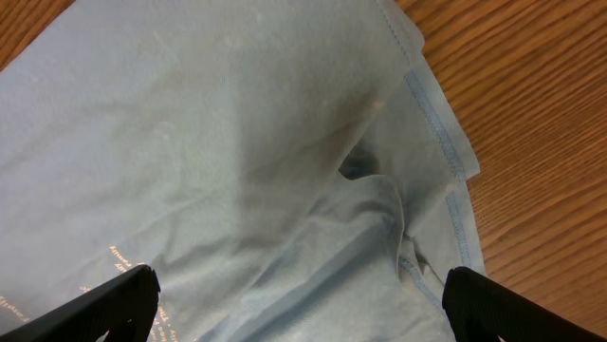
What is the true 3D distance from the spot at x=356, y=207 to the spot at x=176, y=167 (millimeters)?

About 127 millimeters apart.

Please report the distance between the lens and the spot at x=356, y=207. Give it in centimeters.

About 21 centimeters from the camera.

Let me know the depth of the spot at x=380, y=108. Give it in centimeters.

Around 19 centimeters.

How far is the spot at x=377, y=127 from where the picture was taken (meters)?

It's roughly 0.19 meters from the lens.

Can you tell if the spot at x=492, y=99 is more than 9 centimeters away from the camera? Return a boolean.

True

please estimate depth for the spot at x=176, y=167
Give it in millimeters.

About 212 millimeters from the camera.

